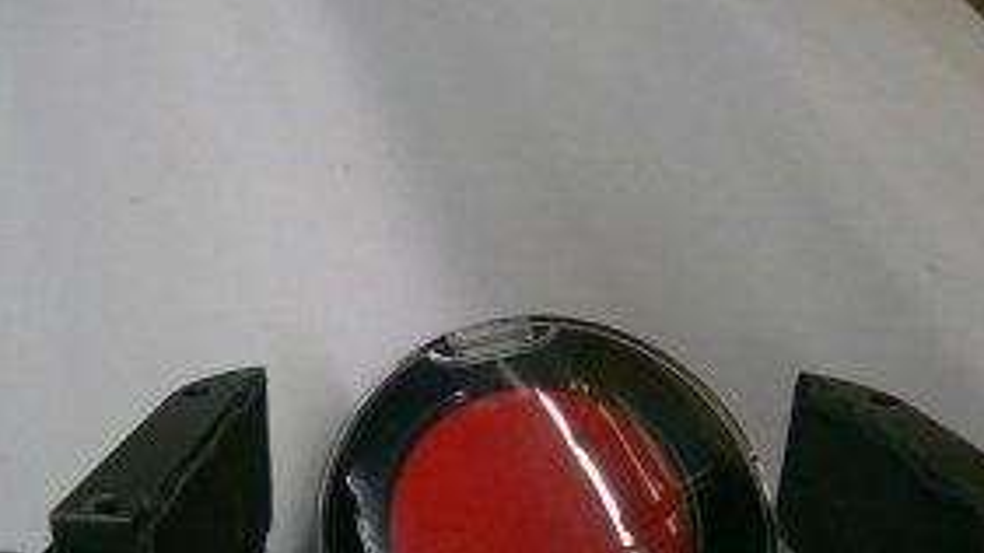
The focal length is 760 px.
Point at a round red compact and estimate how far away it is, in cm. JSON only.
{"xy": [548, 544], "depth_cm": 10.2}
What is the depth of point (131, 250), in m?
0.132
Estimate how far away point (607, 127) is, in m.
0.144
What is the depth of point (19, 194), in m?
0.137
